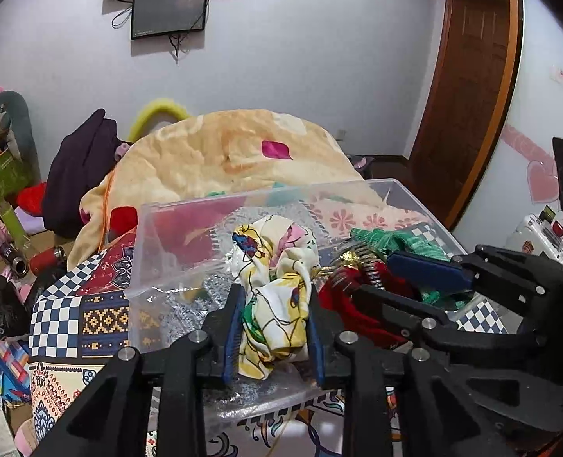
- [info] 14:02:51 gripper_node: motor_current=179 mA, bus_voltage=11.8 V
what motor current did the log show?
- the log showed a motor current of 179 mA.
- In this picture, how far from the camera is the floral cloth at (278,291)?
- 105mm.
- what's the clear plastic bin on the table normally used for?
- storing things
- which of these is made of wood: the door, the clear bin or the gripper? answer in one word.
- door
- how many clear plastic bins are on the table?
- just one
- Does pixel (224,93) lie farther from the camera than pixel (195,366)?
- Yes.
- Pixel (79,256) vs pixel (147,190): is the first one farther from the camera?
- No.
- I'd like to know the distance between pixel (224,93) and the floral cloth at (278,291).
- 1454mm.
